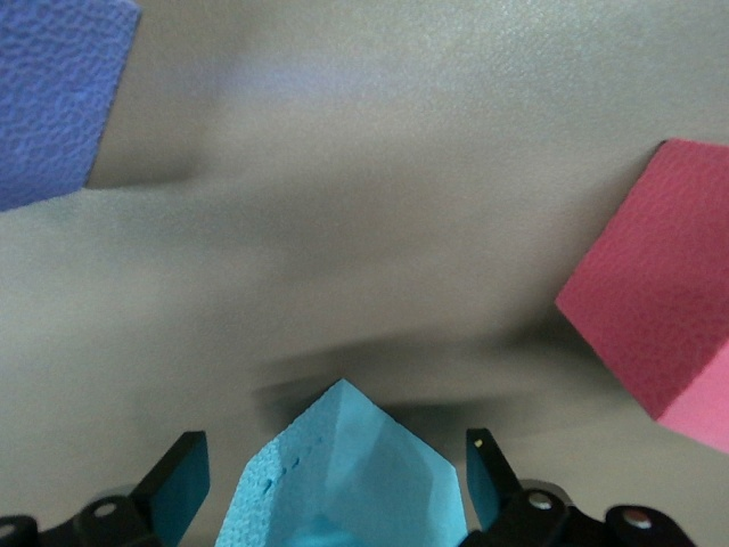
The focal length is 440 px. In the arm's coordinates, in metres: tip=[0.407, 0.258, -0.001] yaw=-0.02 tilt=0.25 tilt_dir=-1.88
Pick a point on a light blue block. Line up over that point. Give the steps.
Light blue block: pixel (343, 480)
Where the gripper would land: (339, 430)
Offset right in the image ≈ 0.008 m
Offset up in the image ≈ 0.023 m (measured parallel to the ground, though from here the point appears below the landing spot)
Image right, in the arm's axes = (cos(yaw), sin(yaw)) = (cos(-0.02), sin(-0.02)) = (1.000, -0.020)
Image up, in the arm's axes = (-sin(yaw), cos(yaw)) = (0.020, 1.000)
Move = offset right × image right + offset up × image up = 0.008 × (1.000, -0.020) + 0.023 × (0.020, 1.000) = (0.008, 0.023) m
Target = tip + move = (0.407, 0.258) + (0.008, 0.023) = (0.415, 0.281) m
Distance to move = √(0.008² + 0.023²) = 0.024 m
Lined up already (within 0.02 m)? 0.024 ≥ 0.02, so no
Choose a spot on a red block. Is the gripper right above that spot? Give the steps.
Red block: pixel (661, 309)
Where the gripper would land: (339, 430)
Offset right in the image ≈ 0.084 m
Offset up in the image ≈ 0.069 m
Image right, in the arm's axes = (cos(yaw), sin(yaw)) = (cos(-0.02), sin(-0.02)) = (1.000, -0.020)
Image up, in the arm's axes = (-sin(yaw), cos(yaw)) = (0.020, 1.000)
Move = offset right × image right + offset up × image up = 0.084 × (1.000, -0.020) + 0.069 × (0.020, 1.000) = (0.085, 0.067) m
Target = tip + move = (0.407, 0.258) + (0.085, 0.067) = (0.492, 0.325) m
Distance to move = √(0.085² + 0.067²) = 0.108 m
Lined up (within 0.02 m)? 0.108 ≥ 0.02, so no
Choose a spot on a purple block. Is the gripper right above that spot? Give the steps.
Purple block: pixel (46, 92)
Where the gripper would land: (339, 430)
Offset right in the image ≈ -0.063 m
Offset up in the image ≈ 0.119 m
Image right, in the arm's axes = (cos(yaw), sin(yaw)) = (cos(-0.02), sin(-0.02)) = (1.000, -0.020)
Image up, in the arm's axes = (-sin(yaw), cos(yaw)) = (0.020, 1.000)
Move = offset right × image right + offset up × image up = -0.063 × (1.000, -0.020) + 0.119 × (0.020, 1.000) = (-0.061, 0.120) m
Target = tip + move = (0.407, 0.258) + (-0.061, 0.120) = (0.346, 0.378) m
Distance to move = √((-0.061)² + 0.120²) = 0.135 m
Lined up (within 0.02 m)? 0.135 ≥ 0.02, so no
